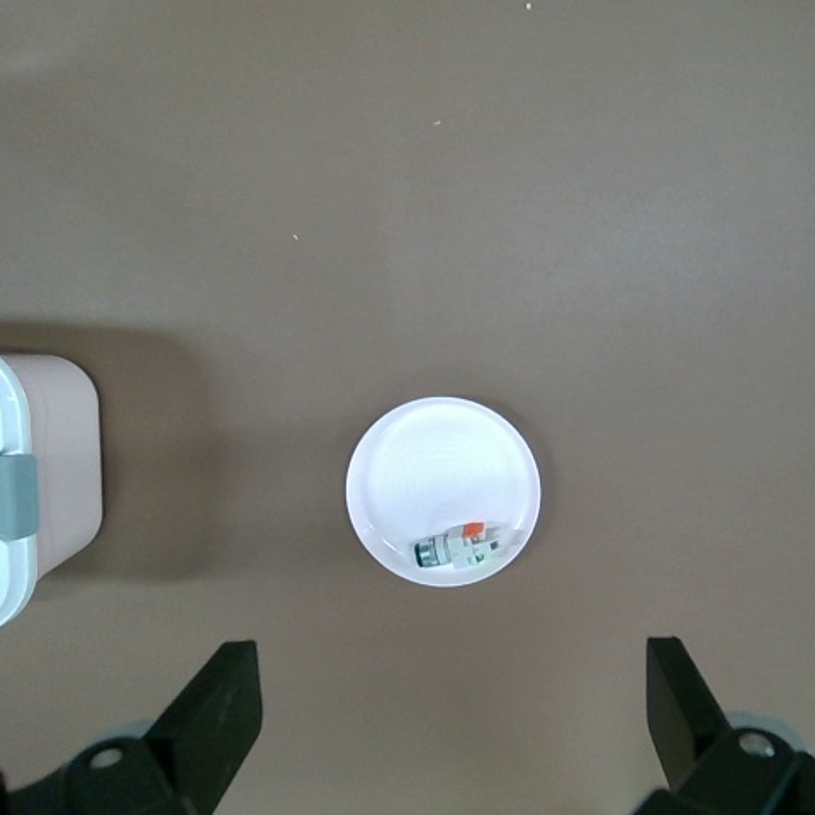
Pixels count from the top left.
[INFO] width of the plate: 18.5 centimetres
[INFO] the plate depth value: 63.0 centimetres
